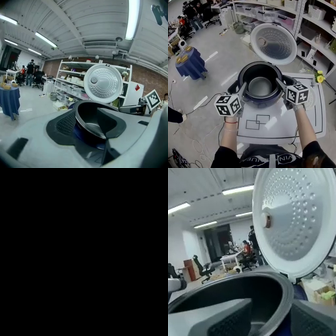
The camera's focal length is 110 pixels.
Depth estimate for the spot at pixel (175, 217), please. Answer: 389 cm
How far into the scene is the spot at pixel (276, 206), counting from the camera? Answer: 22 cm
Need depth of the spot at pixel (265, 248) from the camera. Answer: 29 cm
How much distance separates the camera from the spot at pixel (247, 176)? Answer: 245 cm
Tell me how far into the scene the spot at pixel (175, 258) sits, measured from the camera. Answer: 405 cm
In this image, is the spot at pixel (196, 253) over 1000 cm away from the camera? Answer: No
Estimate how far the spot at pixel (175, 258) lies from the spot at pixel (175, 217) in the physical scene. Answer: 164 cm
